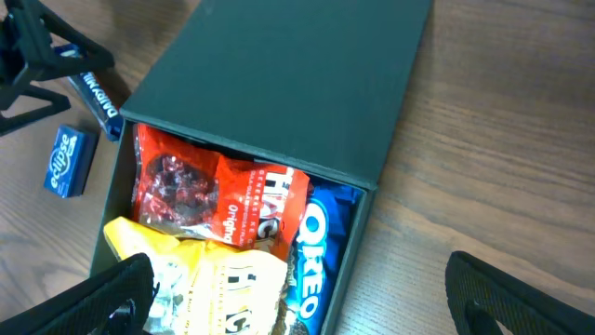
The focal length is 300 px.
<question>distance left right from fingers to the blue Oreo pack at 321,238?</question>
<answer>Right by 19 mm</answer>
<question>fingertips to the red snack pack at 214,196 under 400 mm? (yes/no)</question>
<answer>Yes</answer>
<question>What is the depth gap between the gripper fingertips and the dark blue snack pack at 71,157, along the approach direction only?</question>
<answer>232 mm</answer>
<question>Q: in the end effector's frame, how should the end effector translate to align with the yellow snack pack at 219,282?</question>
<answer>Left by 54 mm; down by 93 mm</answer>
<question>What's the forward offset of the yellow snack pack at 219,282 from the fingertips along the tool axis?</question>
<answer>89 mm</answer>
<question>Would the gripper have to move left or right to meet the dark blue snack pack at 71,157?</question>
<answer>Left</answer>
